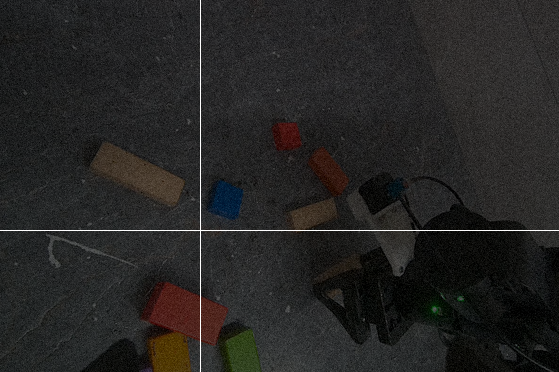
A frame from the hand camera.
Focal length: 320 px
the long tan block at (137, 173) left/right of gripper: left
